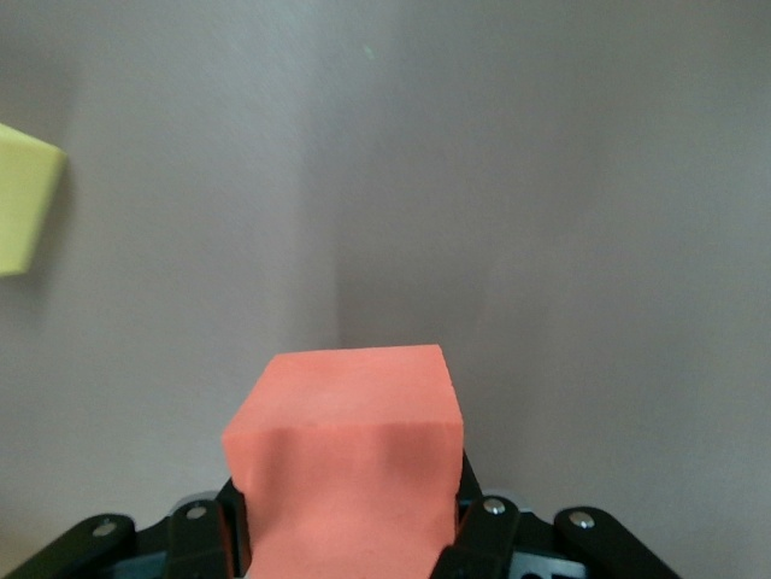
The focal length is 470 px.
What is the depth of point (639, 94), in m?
0.232
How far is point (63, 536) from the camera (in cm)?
10.3
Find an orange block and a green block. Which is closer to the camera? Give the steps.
Orange block: at (343, 440), depth ≈ 11.3 cm
Green block: at (30, 162), depth ≈ 20.1 cm
Compare the depths: 11.3 < 20.1
Answer: orange block
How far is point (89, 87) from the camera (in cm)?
21.2
